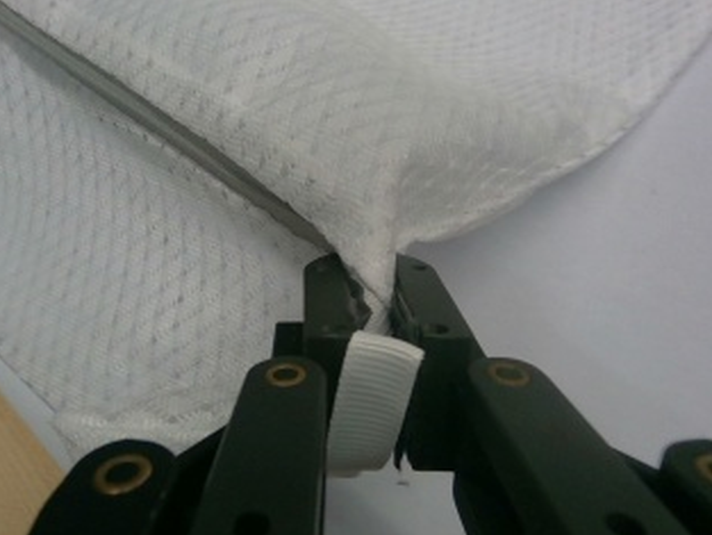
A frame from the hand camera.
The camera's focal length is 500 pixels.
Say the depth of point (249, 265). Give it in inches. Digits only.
5.3
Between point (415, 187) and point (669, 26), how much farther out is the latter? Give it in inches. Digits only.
2.9
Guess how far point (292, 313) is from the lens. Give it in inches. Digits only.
5.0
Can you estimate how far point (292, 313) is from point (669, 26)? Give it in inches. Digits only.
7.0
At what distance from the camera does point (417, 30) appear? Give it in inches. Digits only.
7.4
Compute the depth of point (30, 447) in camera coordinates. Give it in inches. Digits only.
5.6
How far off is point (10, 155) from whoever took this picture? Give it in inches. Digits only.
6.3
